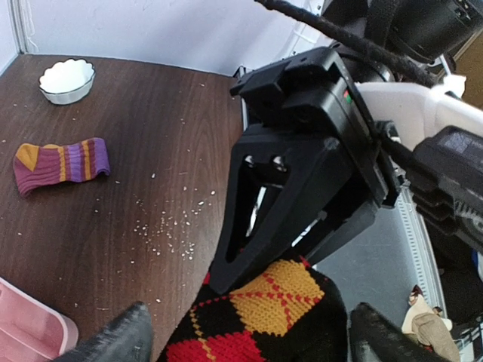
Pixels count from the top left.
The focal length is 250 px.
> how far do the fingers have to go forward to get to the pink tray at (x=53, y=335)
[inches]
~3.0 inches.
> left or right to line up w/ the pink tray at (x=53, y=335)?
Left.
